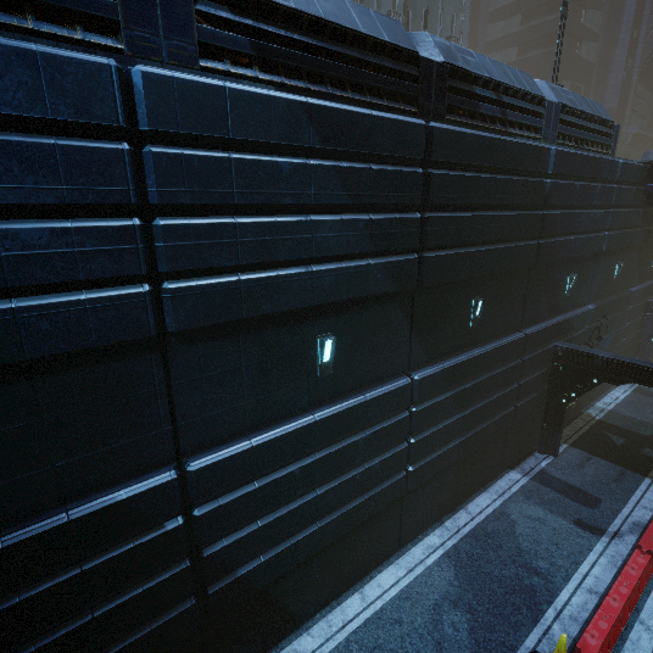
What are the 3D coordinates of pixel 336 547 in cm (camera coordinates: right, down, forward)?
(26, 571, 1000)

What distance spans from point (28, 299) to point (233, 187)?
3155mm

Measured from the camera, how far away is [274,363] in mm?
7551

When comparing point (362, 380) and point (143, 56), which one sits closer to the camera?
point (143, 56)

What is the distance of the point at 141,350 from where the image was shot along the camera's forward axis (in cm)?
596

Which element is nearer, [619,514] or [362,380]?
[362,380]

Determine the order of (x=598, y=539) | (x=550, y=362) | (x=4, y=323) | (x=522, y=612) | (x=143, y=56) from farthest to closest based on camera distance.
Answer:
(x=550, y=362) > (x=598, y=539) > (x=522, y=612) > (x=143, y=56) > (x=4, y=323)

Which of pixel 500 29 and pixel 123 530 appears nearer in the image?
pixel 123 530

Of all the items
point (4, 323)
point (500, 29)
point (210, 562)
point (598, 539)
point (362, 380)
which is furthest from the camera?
point (500, 29)

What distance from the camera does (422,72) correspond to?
28.2 ft

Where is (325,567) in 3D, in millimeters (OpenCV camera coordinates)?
(-20, 6146, 9894)

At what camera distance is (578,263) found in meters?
15.7

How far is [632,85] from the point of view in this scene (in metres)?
43.9

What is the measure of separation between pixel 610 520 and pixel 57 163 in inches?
690

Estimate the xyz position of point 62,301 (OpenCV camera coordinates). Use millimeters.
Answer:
(-3398, -320, 5021)

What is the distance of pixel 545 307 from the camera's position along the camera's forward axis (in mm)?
14667

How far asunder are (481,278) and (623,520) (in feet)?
32.1

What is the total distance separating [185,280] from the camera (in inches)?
236

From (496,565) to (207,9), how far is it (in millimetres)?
14705

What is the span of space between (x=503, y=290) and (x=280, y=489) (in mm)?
9126

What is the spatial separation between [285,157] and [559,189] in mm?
10566

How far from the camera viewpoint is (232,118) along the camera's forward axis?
19.2ft

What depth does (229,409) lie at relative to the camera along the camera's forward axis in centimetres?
715
